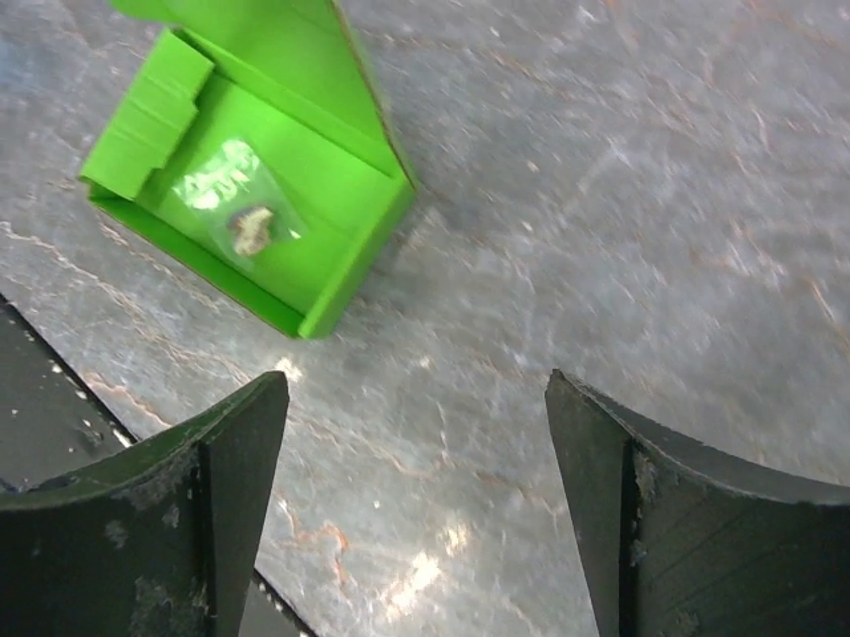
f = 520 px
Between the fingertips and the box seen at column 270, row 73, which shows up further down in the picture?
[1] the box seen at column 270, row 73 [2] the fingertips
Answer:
2
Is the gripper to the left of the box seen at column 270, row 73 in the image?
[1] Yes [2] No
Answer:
2
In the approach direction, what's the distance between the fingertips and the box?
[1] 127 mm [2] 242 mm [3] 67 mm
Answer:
1
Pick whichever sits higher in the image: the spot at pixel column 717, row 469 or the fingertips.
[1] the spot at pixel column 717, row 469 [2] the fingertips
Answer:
2
